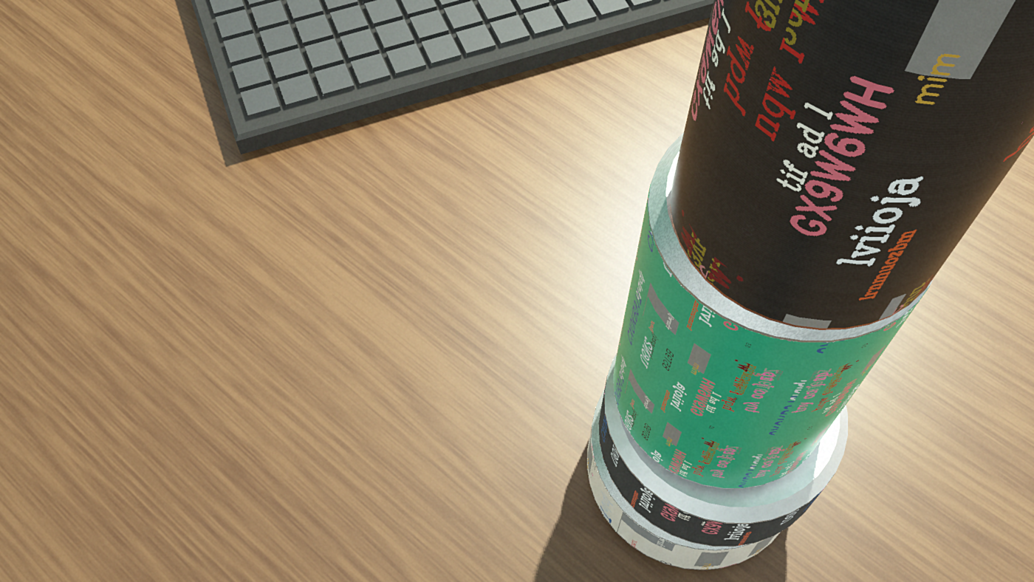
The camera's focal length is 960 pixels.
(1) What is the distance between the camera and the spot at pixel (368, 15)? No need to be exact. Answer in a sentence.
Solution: The spot at pixel (368, 15) sits 51 cm from the camera.
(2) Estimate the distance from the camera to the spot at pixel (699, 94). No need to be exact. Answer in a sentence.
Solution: Measured from the camera, the spot at pixel (699, 94) is 20 cm away.
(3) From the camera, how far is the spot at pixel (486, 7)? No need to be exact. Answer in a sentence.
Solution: In camera coordinates, the spot at pixel (486, 7) has a depth of 51 cm.
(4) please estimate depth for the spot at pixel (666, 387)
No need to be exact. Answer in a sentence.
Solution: The spot at pixel (666, 387) has a depth from the camera of 28 cm.
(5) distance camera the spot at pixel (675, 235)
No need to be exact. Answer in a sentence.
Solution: In camera coordinates, the spot at pixel (675, 235) has a depth of 24 cm.
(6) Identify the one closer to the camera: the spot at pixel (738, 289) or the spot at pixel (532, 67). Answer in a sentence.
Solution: Comparing the spot at pixel (738, 289) with the spot at pixel (532, 67), the nearer to the camera is the spot at pixel (738, 289).
